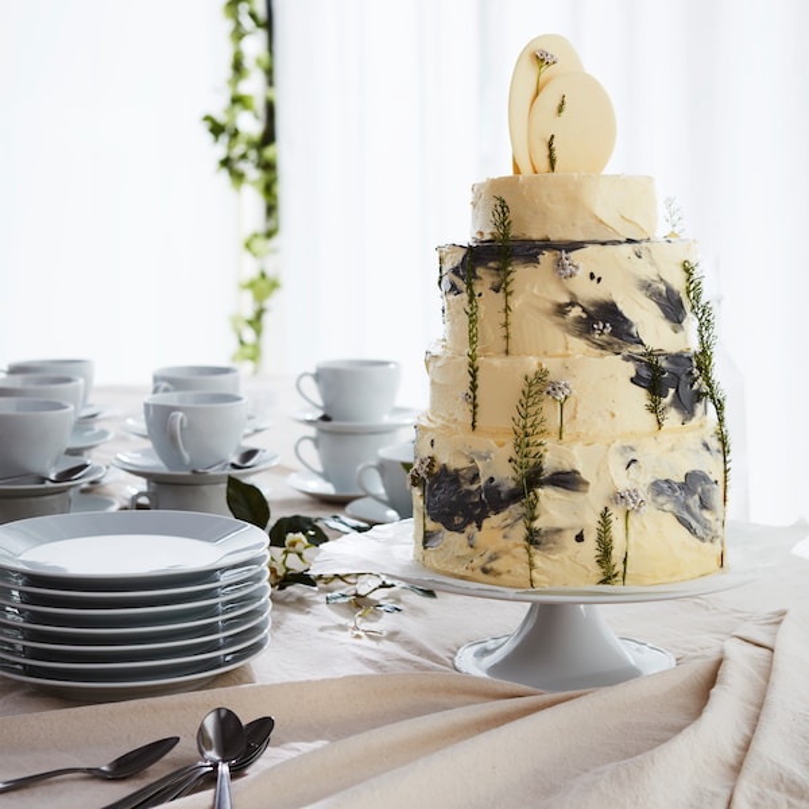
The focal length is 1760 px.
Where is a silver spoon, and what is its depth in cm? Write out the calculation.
Location: (197, 771)
Opposite edges: (103, 808), (274, 726)
Apparent size = √((274 - 103)² + (808 - 726)²) = 190 px
Real size ≈ 11.1 cm
Distance = focal length × real size / apparent size = 1760 × 11.1 / 190 = 102.8 cm
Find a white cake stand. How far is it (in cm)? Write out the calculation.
Location: (546, 626)
Opposite edges: (316, 561), (672, 654)
Apparent size = √((672 - 316)² + (654 - 561)²) = 368 px
Real size ≈ 25.5 cm
Distance = focal length × real size / apparent size = 1760 × 25.5 / 368 = 122.0 cm
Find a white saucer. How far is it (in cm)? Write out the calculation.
Location: (163, 475)
Opposite edges: (112, 461), (274, 465)
Apparent size = √((274 - 112)² + (465 - 461)²) = 162 px
Real size ≈ 15.0 cm
Distance = focal length × real size / apparent size = 1760 × 15.0 / 162 = 163.0 cm
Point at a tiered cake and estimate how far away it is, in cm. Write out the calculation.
Location: (569, 368)
Opposite edges: (557, 37), (577, 583)
Apparent size = √((577 - 557)² + (583 - 37)²) = 546 px
Real size ≈ 37.1 cm
Distance = focal length × real size / apparent size = 1760 × 37.1 / 546 = 119.6 cm
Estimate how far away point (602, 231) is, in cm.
121.1
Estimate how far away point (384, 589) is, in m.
1.374
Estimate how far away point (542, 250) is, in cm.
119.4
